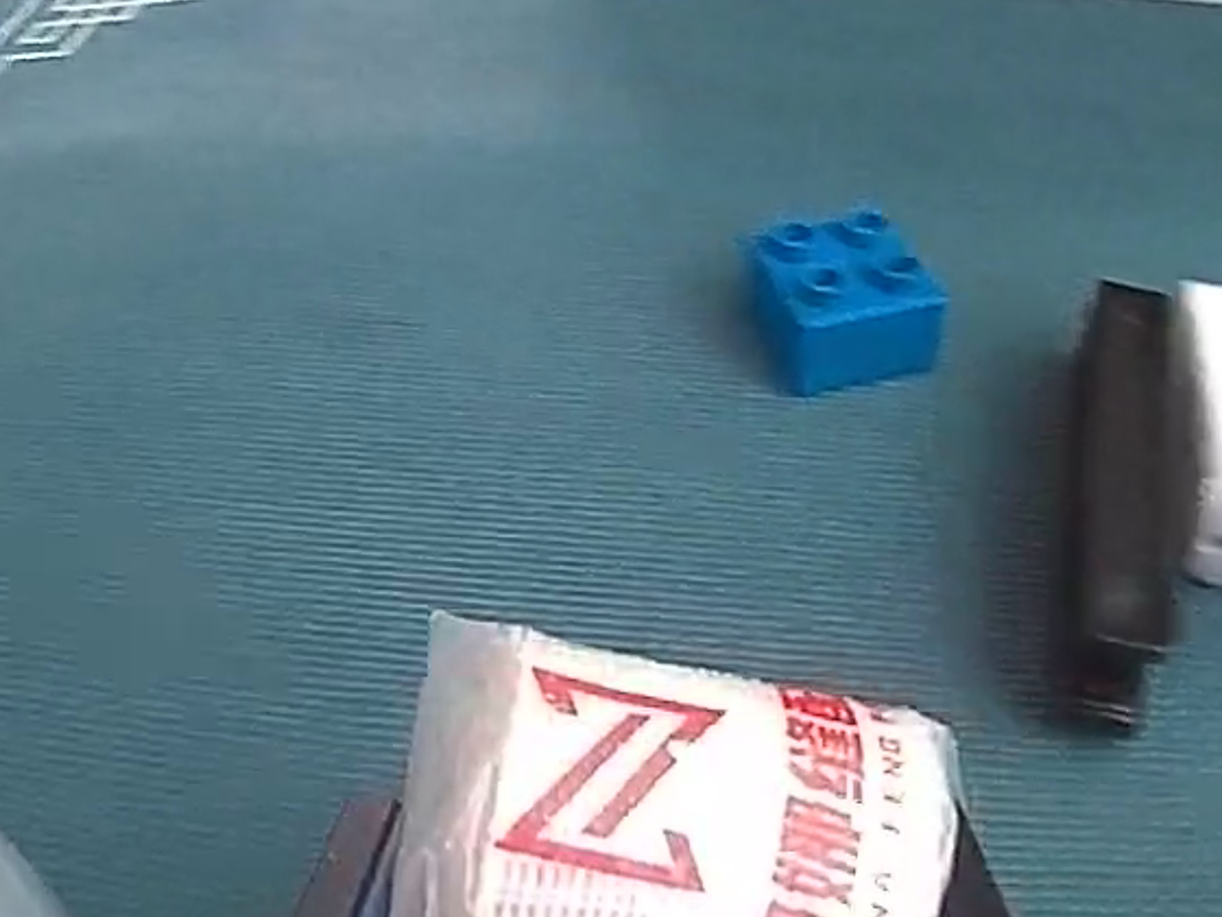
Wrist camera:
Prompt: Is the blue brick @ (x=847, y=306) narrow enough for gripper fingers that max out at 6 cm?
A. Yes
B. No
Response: A. Yes

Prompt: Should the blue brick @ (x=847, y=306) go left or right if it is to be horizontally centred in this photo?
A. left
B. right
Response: A. left

